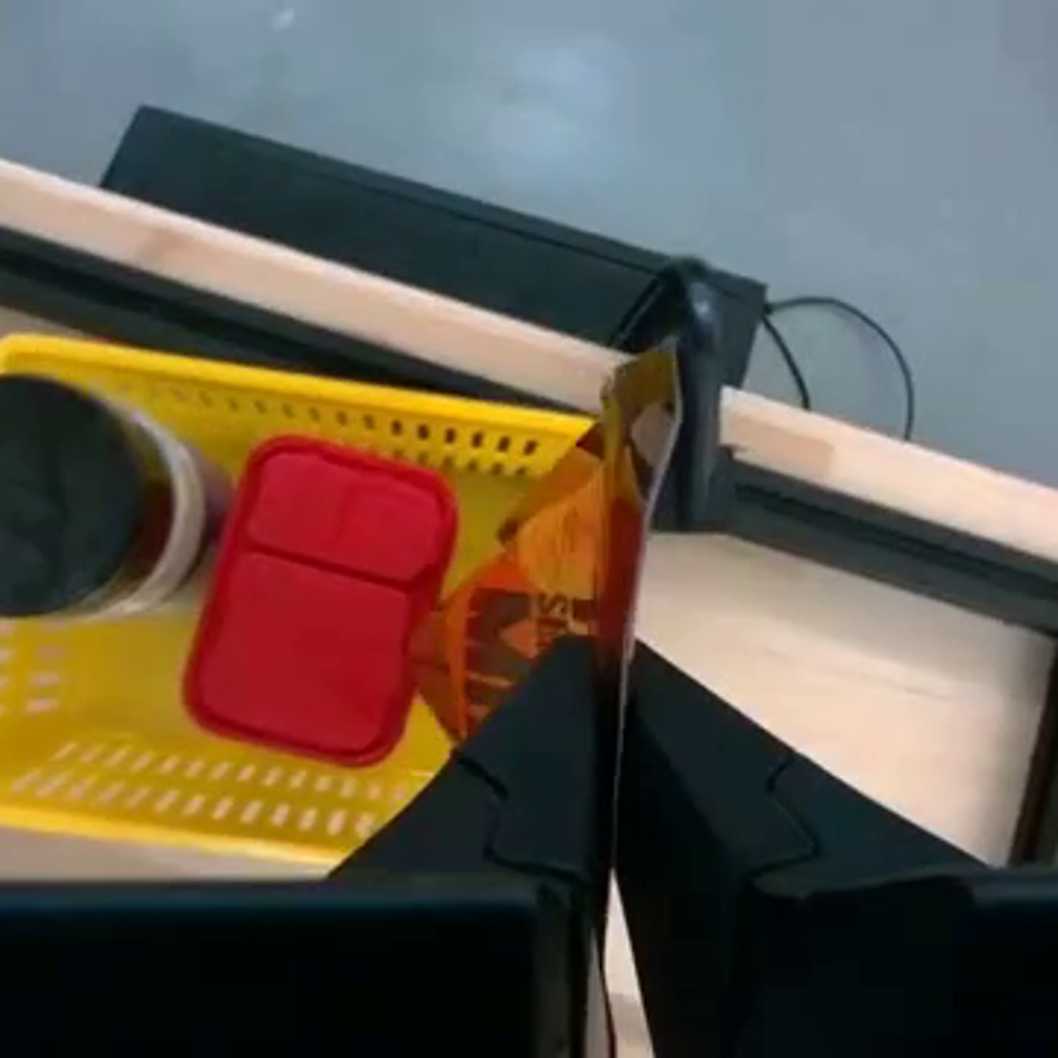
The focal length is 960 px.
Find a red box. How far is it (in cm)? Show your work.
Location: (318, 589)
Edges: (281, 747), (364, 447)
Span in the image = sqrt((364 - 281)**2 + (747 - 447)**2) = 311 px
Physical span ~ 6.4 cm
Distance from the camera = focal length * physical span / span in the image = 960 * 6.4 / 311 = 19.8 cm
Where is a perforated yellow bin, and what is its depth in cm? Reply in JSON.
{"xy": [72, 768], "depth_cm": 24.5}
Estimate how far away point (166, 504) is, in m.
0.18
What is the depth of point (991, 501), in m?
0.30
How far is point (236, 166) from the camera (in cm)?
61.5
